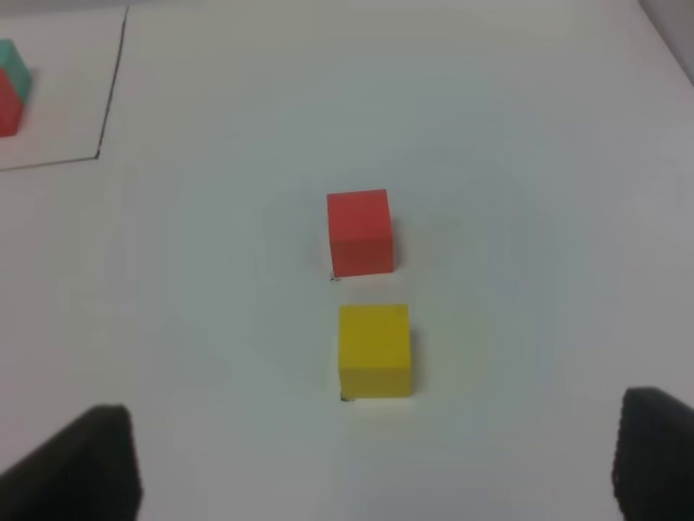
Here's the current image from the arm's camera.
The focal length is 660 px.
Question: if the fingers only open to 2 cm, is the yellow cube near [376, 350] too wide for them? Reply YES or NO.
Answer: YES

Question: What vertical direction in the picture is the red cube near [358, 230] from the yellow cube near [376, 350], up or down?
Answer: up

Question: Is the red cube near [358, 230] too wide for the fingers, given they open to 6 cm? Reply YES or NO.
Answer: NO

